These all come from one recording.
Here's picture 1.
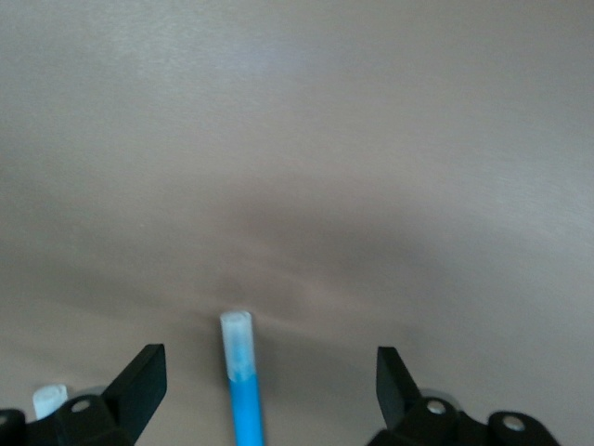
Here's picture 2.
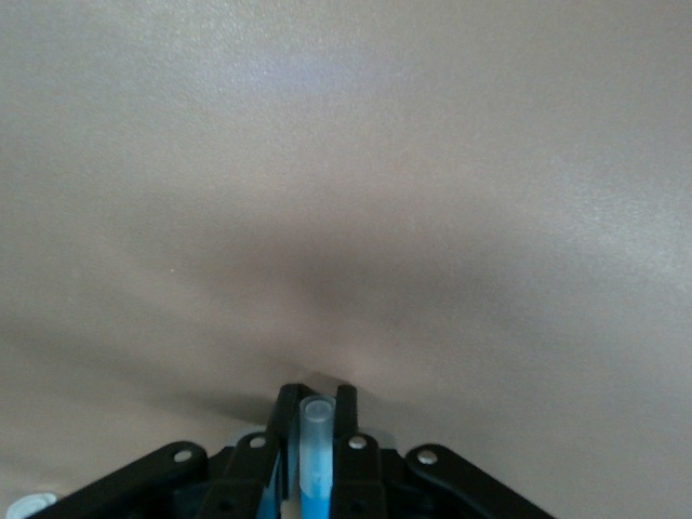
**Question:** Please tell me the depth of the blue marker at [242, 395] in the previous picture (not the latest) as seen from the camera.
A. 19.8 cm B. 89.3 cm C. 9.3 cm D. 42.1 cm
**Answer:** A

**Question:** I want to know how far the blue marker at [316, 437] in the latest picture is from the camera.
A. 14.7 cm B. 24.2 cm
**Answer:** A

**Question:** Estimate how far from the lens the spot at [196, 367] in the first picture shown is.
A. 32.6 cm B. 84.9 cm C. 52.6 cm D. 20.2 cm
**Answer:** D

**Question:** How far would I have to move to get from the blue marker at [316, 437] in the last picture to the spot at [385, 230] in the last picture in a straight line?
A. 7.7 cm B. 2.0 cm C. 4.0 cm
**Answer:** A

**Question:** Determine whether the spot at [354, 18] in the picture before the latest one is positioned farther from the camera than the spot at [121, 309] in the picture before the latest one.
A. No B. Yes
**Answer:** A

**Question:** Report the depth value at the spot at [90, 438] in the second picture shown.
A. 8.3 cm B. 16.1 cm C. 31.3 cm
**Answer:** B

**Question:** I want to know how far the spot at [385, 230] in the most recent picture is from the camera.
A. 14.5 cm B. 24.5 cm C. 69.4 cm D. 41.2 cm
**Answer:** A

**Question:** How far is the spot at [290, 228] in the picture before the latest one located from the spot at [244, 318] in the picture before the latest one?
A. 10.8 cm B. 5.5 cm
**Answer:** B

